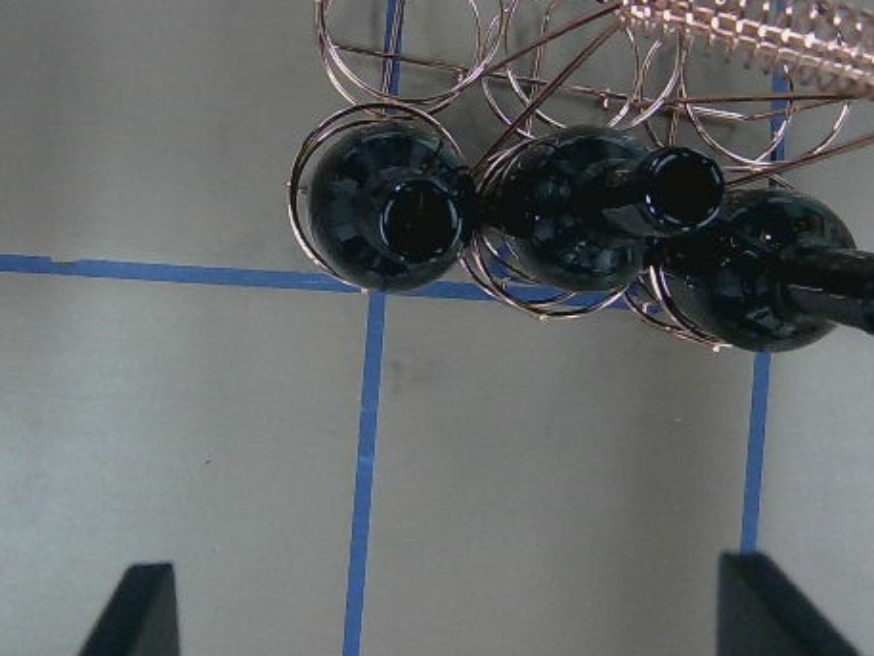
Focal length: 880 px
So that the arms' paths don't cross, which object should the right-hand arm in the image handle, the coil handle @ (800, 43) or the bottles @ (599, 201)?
the coil handle
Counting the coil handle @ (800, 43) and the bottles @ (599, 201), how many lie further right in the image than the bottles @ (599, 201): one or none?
one
